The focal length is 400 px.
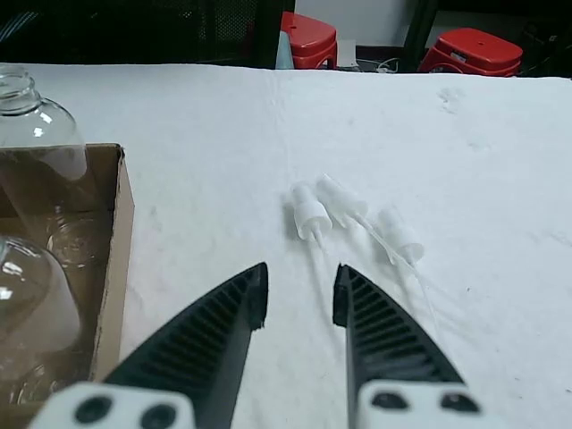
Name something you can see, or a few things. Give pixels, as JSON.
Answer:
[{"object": "box wall", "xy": [116, 233]}]

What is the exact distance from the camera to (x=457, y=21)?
1.50 meters

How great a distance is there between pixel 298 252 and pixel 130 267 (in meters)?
0.12

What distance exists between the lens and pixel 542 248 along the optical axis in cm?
32.6

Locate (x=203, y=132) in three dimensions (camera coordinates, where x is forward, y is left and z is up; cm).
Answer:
(39.9, 7.7, 7.5)

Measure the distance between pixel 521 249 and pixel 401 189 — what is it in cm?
10.5

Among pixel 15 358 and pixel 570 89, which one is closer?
pixel 15 358

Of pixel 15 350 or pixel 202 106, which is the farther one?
pixel 202 106

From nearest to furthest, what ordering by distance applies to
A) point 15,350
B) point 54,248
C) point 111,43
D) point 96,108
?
point 15,350, point 54,248, point 96,108, point 111,43

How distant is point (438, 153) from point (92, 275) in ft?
1.08

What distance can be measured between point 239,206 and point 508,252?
21.6 cm

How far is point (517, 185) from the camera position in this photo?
0.38m

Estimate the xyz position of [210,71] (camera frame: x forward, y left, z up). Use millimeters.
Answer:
(483, 84, 164)

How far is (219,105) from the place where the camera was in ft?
1.43

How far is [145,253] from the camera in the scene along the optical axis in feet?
0.96

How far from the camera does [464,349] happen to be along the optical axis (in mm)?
259

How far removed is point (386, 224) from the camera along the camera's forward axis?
0.32m

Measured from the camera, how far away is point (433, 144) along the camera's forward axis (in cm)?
41.7
